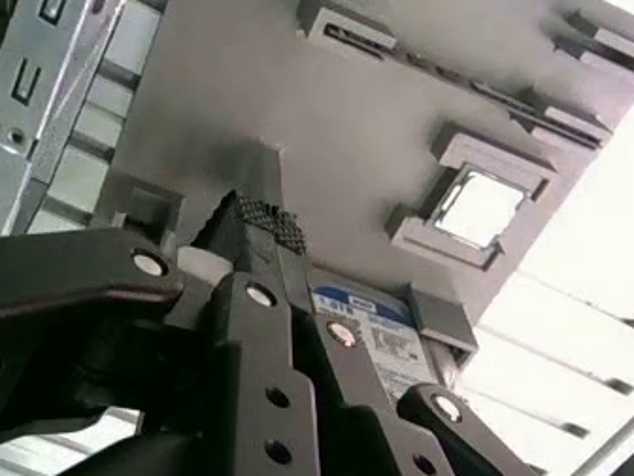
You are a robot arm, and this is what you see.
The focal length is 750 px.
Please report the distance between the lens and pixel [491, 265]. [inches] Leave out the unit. 16
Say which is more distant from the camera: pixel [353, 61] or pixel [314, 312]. pixel [353, 61]
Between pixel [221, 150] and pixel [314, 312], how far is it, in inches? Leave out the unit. 10
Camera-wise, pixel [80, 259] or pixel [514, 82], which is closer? pixel [80, 259]
